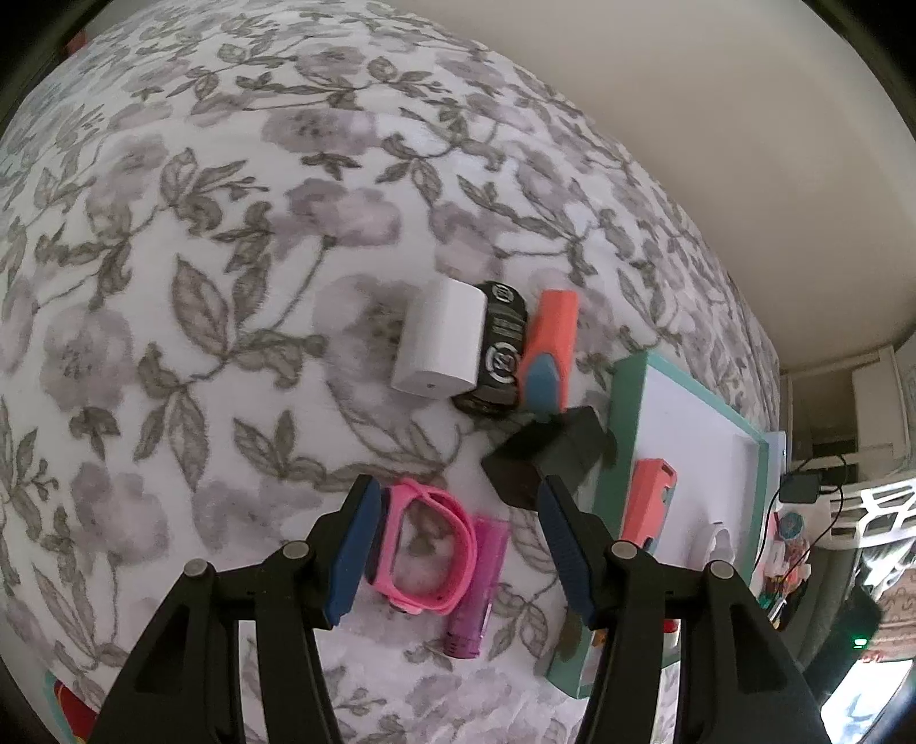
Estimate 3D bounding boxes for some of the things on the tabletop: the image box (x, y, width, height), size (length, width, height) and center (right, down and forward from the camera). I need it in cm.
1. white cylinder: [391, 276, 96, 123], [4.6, 2.9, 4.0], [-1.1, -1.2, 15.4] cm
2. orange stapler: [517, 290, 62, 124], [6.8, 2.8, 4.4], [4.1, -1.3, 17.5] cm

